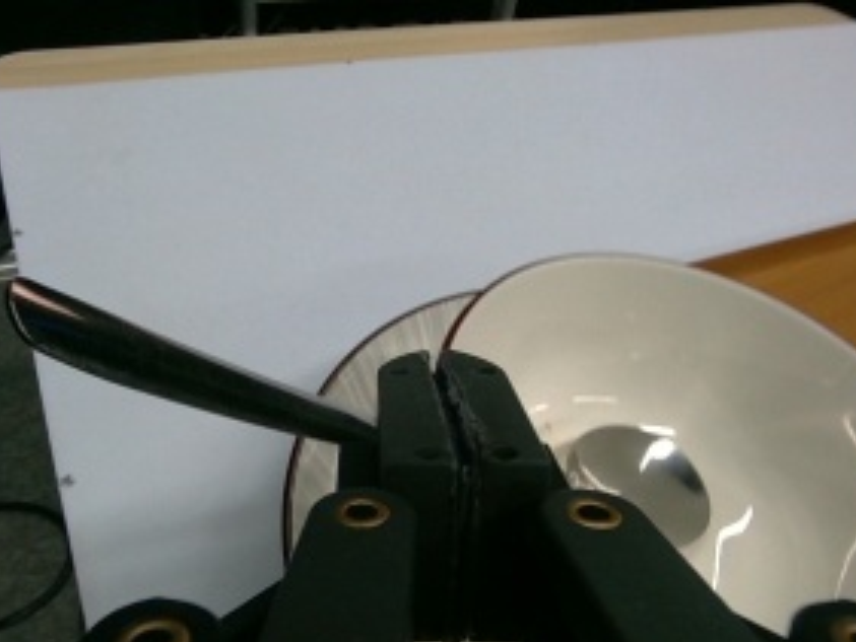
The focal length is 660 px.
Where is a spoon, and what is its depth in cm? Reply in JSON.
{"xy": [626, 460], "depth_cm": 18.1}
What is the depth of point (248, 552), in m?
0.185
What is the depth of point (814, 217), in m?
0.349
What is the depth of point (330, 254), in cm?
27.9
